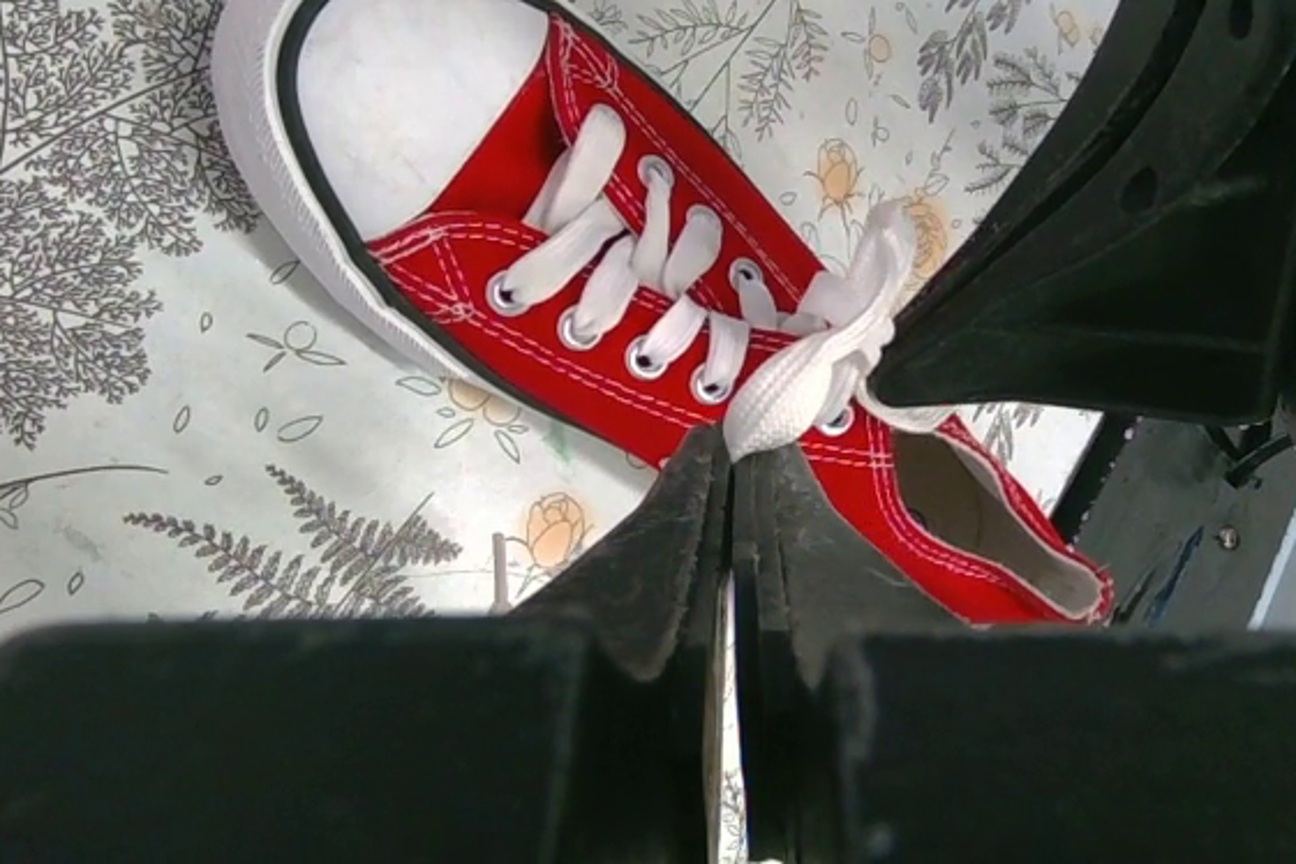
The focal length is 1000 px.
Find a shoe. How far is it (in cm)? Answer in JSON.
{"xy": [500, 192], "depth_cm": 21.0}
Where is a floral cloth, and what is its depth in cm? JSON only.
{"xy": [91, 407], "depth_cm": 20.2}
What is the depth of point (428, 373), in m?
0.225
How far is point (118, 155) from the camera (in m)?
0.206
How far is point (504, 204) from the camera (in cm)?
21.1
